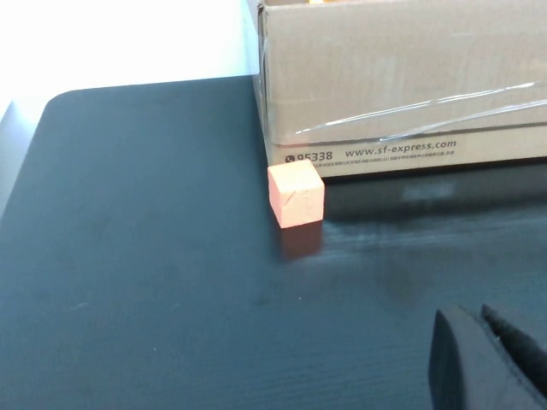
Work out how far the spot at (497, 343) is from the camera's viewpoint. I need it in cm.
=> 9.2 centimetres.
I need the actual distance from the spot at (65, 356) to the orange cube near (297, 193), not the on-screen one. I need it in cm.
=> 19.0 centimetres.
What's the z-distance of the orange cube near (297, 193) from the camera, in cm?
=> 38.2 centimetres.
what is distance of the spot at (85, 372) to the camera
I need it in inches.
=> 12.4 inches.
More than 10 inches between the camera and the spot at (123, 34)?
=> Yep.
